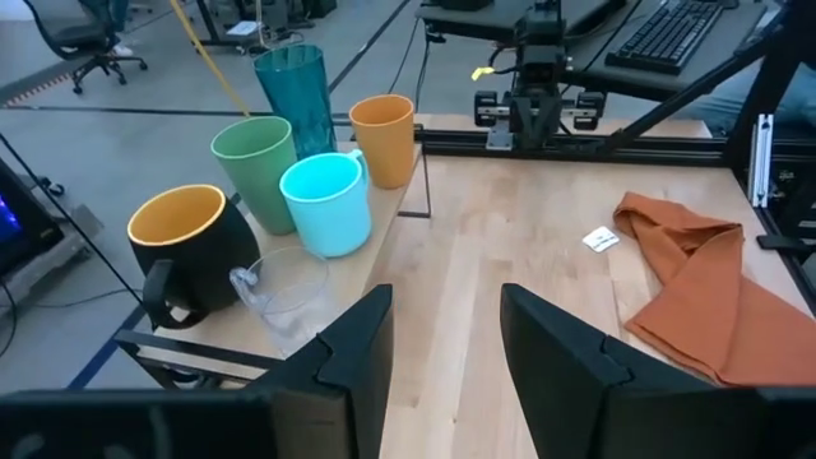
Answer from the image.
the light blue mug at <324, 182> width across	7.9 centimeters
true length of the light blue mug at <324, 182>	11.2 centimeters
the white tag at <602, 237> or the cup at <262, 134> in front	the cup
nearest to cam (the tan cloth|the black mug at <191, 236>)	the black mug
